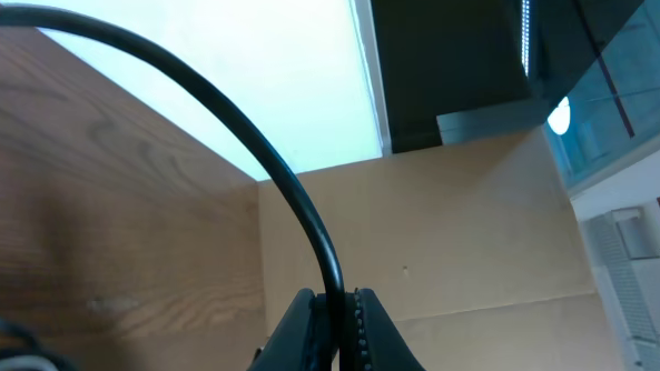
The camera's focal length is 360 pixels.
Tell me the distance between pixel column 133, row 327 and pixel column 25, row 176. In millimeters, please. Leave out the unit.
229
Let me know the depth of pixel column 25, row 176. In millimeters, please. Leave out the unit.
372
What's the camera depth reading for pixel column 99, row 337 in millimeters? Leave out the unit.
427
What's the distance between pixel column 396, row 97 and pixel column 617, row 268 in millimeters? Leave out the unit.
3154
At what distance from the camera does pixel column 648, row 22 appear in millimeters? Leave out the unit.
2589
Estimate the camera's range to pixel column 617, row 268. In millimeters, please. Leave out the unit.
2892
Checking: how far is pixel column 133, row 327 from my camera right now in millimeters? Leave out the unit.
478
